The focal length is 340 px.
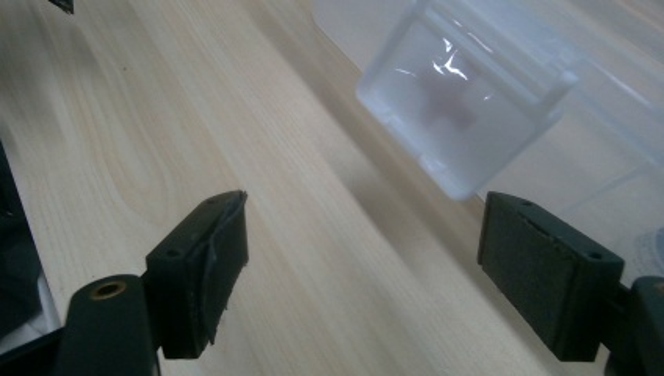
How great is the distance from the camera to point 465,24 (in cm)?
11.3

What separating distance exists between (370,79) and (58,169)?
0.189 metres

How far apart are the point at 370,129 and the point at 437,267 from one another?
8.8cm

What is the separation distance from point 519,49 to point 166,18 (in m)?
0.242

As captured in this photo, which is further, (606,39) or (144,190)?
(606,39)

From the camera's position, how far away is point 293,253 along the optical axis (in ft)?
0.581

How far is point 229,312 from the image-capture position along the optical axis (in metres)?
0.166

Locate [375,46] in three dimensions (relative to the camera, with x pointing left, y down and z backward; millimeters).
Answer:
(-30, -97, -232)

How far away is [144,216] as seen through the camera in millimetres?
187

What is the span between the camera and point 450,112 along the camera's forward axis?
13.3cm

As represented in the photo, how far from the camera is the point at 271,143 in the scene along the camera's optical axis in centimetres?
20.4

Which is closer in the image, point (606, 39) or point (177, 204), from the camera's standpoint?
point (177, 204)

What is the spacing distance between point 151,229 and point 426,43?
0.165 metres

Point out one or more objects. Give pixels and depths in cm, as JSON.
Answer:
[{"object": "latch", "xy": [461, 110], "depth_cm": 12.9}]

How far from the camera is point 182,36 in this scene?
9.40 inches

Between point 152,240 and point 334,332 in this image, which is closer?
point 334,332

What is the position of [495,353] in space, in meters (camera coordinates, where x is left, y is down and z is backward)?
(-0.076, 0.077, -0.157)

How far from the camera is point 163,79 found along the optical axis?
224mm
